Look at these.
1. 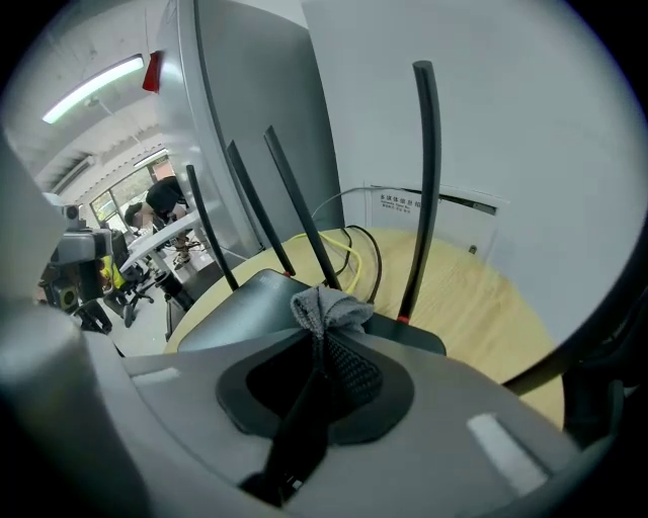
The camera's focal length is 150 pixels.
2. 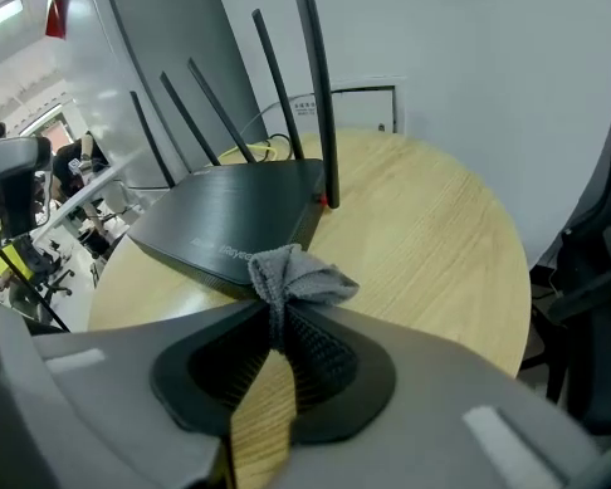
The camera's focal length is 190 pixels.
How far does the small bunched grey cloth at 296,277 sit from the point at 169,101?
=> Roughly 0.547 meters.
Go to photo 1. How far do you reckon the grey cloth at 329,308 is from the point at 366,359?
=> Roughly 0.048 meters.
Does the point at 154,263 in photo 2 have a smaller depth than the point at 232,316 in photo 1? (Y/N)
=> N.
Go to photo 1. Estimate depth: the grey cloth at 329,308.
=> Roughly 0.106 meters.
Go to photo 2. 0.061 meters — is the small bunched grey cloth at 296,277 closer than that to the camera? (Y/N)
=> N.
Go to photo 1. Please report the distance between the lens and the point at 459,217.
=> Roughly 0.227 meters.
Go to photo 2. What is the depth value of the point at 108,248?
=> Roughly 0.496 meters.
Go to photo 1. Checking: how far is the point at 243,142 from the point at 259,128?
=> Roughly 0.065 meters.
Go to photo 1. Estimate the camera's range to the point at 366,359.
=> Roughly 0.061 meters.
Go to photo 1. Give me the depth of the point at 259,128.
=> Roughly 0.310 meters.
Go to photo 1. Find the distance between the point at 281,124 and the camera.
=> Roughly 0.362 meters.
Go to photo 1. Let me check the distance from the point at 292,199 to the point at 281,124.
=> Roughly 0.416 meters.
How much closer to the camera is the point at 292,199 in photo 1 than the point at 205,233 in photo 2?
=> 0.023 meters.
